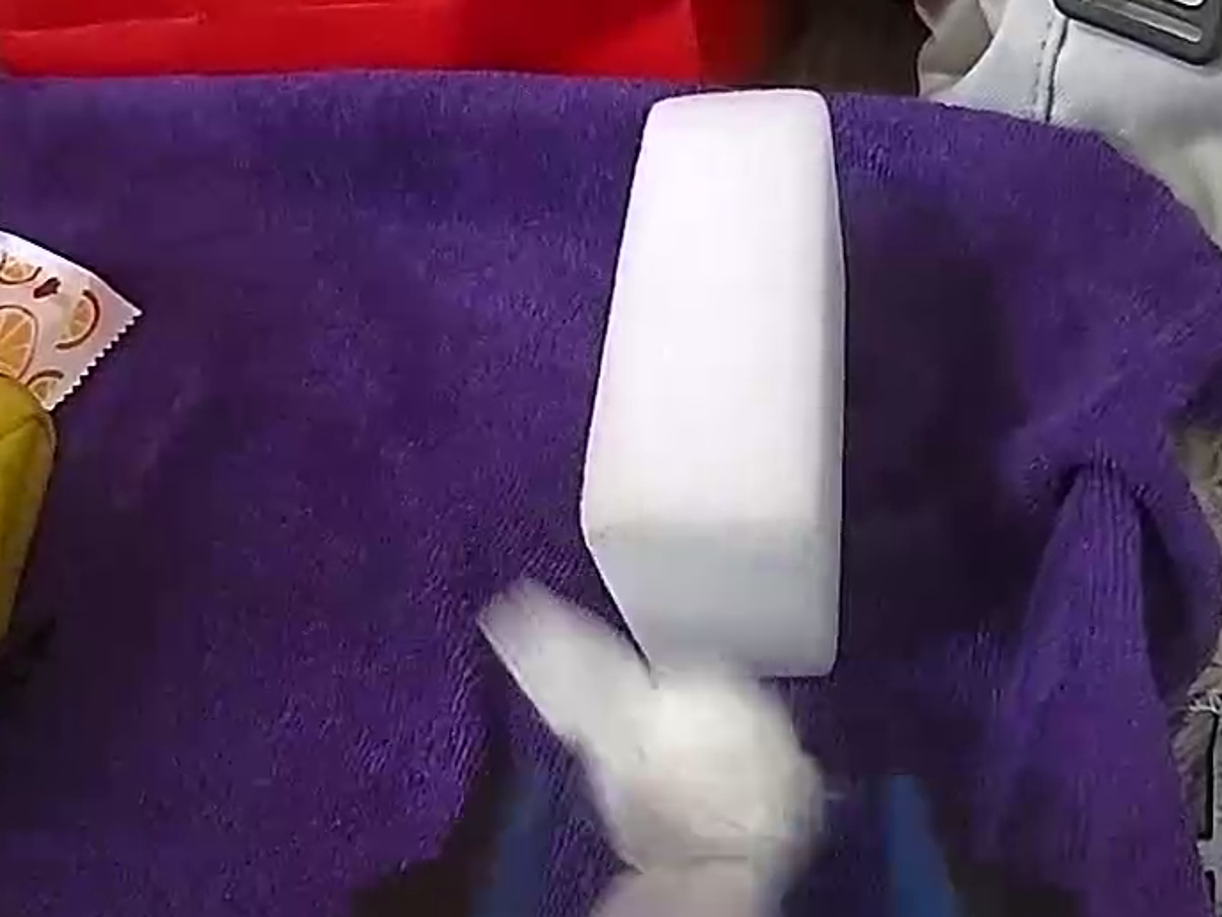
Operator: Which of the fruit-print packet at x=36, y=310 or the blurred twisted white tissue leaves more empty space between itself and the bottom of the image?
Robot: The fruit-print packet
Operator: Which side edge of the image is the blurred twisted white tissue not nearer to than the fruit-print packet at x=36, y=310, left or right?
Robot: Left
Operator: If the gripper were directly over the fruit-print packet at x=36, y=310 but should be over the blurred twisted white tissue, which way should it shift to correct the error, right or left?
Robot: Right
